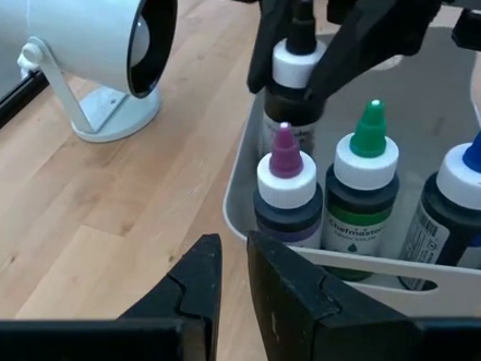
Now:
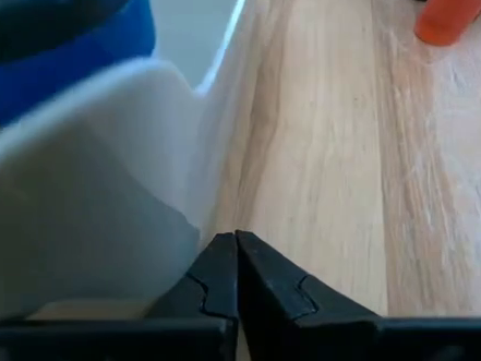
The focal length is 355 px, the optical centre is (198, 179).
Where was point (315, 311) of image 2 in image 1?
on the gripper
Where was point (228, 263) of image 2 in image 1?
on the gripper
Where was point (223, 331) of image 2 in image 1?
on the gripper
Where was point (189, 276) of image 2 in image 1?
on the gripper
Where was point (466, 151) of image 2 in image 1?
out of view
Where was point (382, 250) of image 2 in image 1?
out of view
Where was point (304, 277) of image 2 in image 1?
on the gripper
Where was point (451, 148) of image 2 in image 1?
out of view
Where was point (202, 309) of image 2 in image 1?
on the gripper
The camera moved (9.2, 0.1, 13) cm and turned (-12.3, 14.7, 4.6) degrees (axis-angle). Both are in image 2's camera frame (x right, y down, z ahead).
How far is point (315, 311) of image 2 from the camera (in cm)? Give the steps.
Same point in image 1: it moves with the camera, so can't triangulate
Depth by eye ~ 6.0 cm
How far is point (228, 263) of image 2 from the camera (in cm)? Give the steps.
Same point in image 1: it moves with the camera, so can't triangulate
Depth by eye ~ 8.2 cm
